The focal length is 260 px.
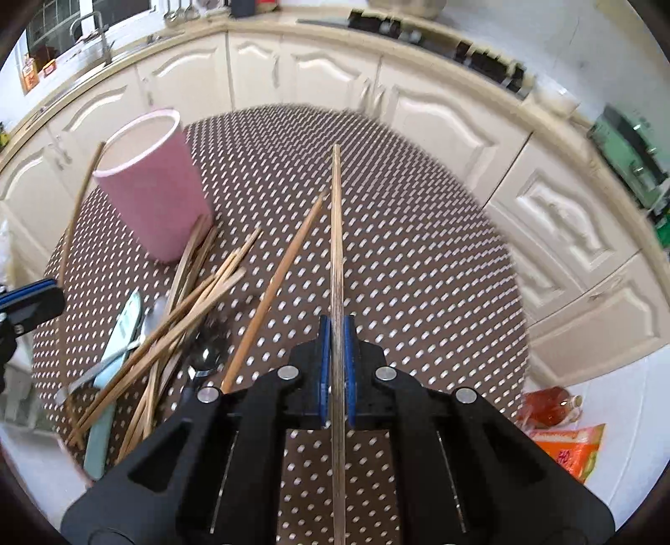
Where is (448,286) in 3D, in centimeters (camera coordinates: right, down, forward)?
(10.4, 2.5, 22.5)

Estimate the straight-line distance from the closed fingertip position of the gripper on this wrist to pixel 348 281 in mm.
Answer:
93

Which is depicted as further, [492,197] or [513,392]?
[492,197]

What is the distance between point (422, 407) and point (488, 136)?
0.591 meters

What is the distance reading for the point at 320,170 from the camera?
28.7 cm

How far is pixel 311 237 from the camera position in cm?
23.9

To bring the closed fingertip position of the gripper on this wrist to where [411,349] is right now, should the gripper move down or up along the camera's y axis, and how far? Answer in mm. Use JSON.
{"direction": "down", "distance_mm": 35}

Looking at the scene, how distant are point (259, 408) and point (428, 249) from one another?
0.726 feet

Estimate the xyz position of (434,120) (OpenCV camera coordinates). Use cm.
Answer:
(23.4, -33.3, 52.4)

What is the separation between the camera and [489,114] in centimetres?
41.8

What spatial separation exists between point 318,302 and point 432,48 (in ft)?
2.325

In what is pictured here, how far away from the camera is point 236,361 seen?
17.0 cm

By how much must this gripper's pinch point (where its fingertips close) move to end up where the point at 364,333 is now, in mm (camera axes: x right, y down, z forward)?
(21, 21, 69)

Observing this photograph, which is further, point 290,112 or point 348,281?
point 290,112

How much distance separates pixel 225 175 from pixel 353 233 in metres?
0.166

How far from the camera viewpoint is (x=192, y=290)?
19.7cm

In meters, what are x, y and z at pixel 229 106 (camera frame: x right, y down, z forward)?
(-0.536, -0.763, 1.053)

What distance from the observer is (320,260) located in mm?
227

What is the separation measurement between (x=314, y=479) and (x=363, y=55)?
2.564ft

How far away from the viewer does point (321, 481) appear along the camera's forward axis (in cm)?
13.4

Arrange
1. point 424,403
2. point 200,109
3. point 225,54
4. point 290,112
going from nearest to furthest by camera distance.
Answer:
point 424,403
point 290,112
point 225,54
point 200,109

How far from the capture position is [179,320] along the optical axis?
0.557 ft

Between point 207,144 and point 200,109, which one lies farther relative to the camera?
point 200,109

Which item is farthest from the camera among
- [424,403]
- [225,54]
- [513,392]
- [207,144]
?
[225,54]

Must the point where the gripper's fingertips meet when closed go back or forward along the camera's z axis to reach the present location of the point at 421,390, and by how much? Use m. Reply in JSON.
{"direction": "back", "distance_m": 0.061}

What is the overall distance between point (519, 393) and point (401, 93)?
2.109 feet

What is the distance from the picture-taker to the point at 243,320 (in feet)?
0.632
